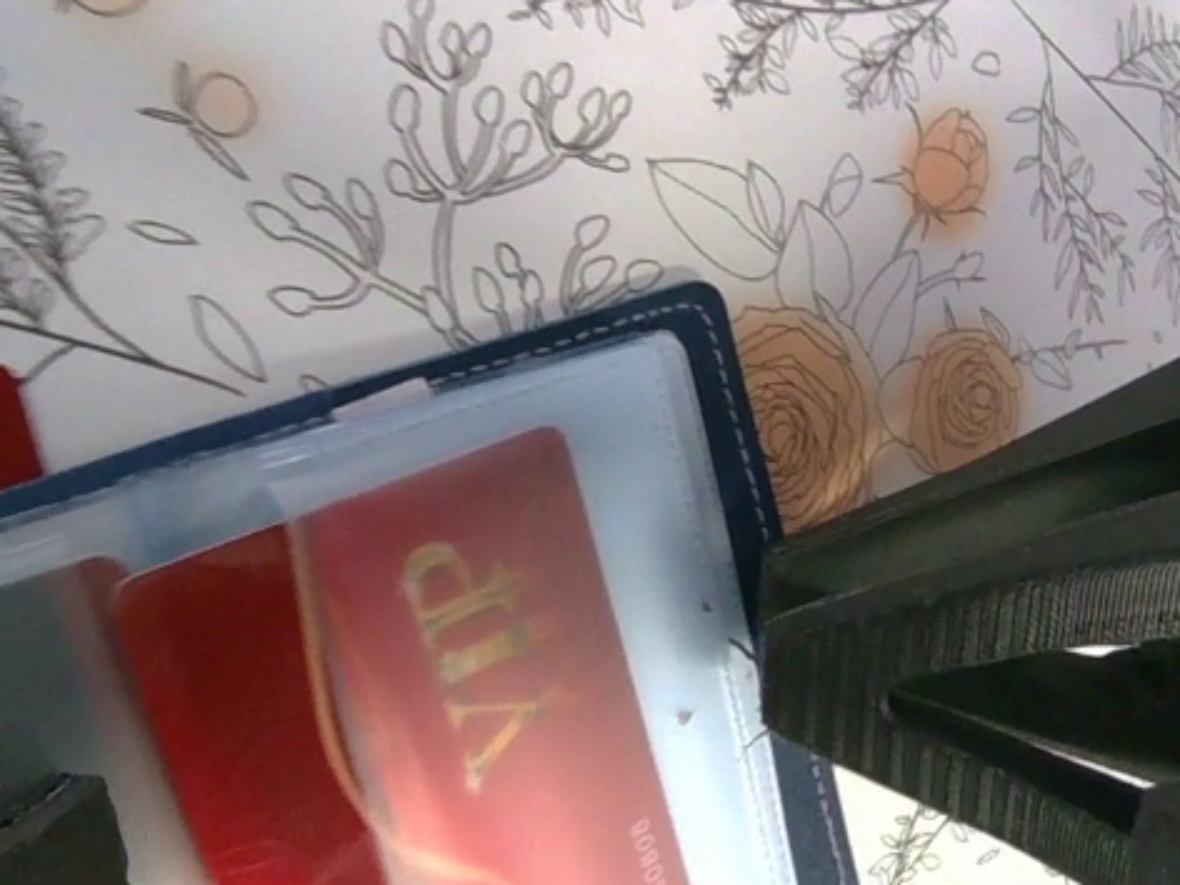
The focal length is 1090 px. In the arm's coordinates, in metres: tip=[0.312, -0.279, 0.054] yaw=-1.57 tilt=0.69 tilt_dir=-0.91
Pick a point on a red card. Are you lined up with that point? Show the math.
Red card: pixel (461, 603)
Spot straight below the gripper: (466, 737)
Gap right in the picture: about 0.001 m
Gap up in the picture: about 0.016 m
Picture right, in the arm's axes = (cos(yaw), sin(yaw)) = (cos(-1.57), sin(-1.57)) = (0.001, -1.000)
Picture up, in the arm's axes = (-sin(yaw), cos(yaw)) = (1.000, 0.001)
Move = gap right * picture right + gap up * picture up = 0.001 * (0.001, -1.000) + 0.016 * (1.000, 0.001) = (0.016, -0.001) m
Target = tip + move = (0.312, -0.279) + (0.016, -0.001) = (0.328, -0.280) m
Distance to move = sqrt(0.016^2 + (-0.001)^2) = 0.016 m
Lined up (within 0.02 m)? 0.016 < 0.02, so yes
